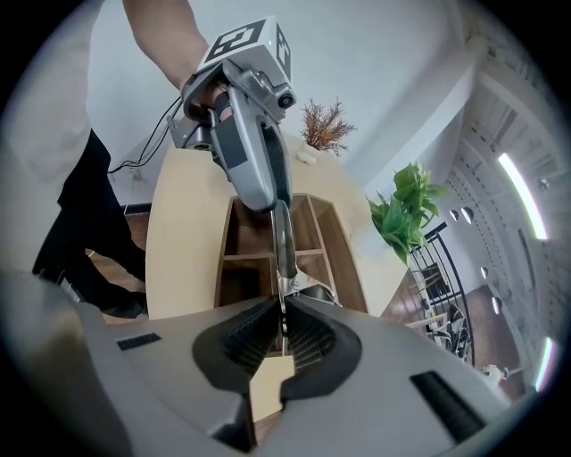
Not the pixel distance, the real one: how far is the point at (326, 203) from the box at (240, 235)? Round it.
~16 centimeters
Distance of the box at (240, 235) from the lens? Round it.
~24 centimeters
How far away from the viewer does the point at (326, 203) sit? Round it.
~22 centimeters
Based on this photo, what's the distance between the point at (312, 128) and the point at (186, 213)? Round it.
~55 centimeters
The point at (305, 230) closer than the point at (312, 128)? Write 1 for yes and 0 for no.
1
Where along the depth axis is the point at (206, 210), counting from the camera? Round it.
~23 centimeters
Next: the point at (375, 159) or the point at (393, 150), which is closer to the camera?
the point at (393, 150)
